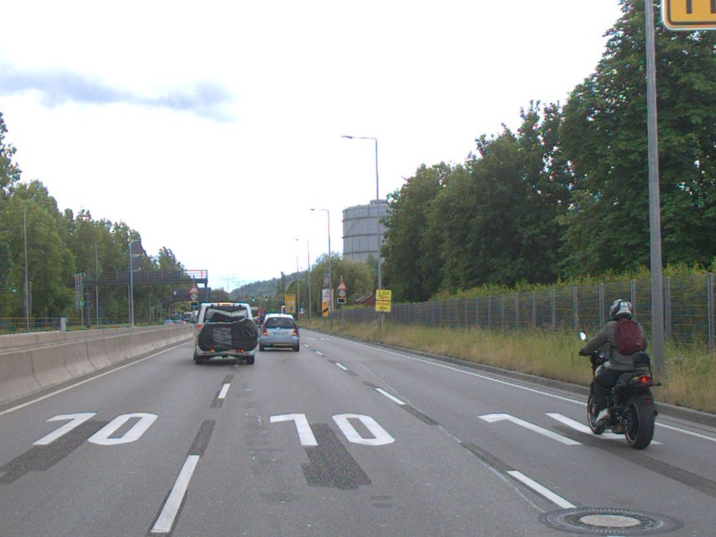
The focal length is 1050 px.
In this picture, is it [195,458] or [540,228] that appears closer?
[195,458]

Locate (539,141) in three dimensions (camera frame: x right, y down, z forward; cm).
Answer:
(1252, -834, 7337)

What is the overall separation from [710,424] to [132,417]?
8.34 metres

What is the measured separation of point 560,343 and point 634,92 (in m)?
17.8

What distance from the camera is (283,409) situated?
1727 cm

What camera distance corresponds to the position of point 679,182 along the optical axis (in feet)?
132

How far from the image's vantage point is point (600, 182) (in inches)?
1791

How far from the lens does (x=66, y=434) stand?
43.6 feet

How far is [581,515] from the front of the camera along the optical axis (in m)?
8.10

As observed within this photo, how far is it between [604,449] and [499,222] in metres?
54.6

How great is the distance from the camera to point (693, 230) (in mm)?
41228

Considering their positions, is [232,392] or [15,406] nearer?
[15,406]

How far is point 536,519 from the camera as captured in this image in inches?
313

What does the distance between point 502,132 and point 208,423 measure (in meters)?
59.5

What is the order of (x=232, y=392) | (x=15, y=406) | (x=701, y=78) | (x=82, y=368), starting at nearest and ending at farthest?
1. (x=15, y=406)
2. (x=232, y=392)
3. (x=82, y=368)
4. (x=701, y=78)

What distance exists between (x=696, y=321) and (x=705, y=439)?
43.8ft

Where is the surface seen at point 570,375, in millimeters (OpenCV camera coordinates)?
(4517, 2170, 22384)

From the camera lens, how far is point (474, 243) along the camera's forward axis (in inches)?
2662

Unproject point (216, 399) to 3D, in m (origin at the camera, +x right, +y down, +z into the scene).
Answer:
(-2.61, 2.30, 19.20)

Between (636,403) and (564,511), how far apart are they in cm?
415

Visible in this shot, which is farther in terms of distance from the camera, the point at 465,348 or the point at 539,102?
the point at 539,102

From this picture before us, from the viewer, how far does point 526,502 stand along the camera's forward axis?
8716mm

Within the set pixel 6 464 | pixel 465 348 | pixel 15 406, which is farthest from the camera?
pixel 465 348
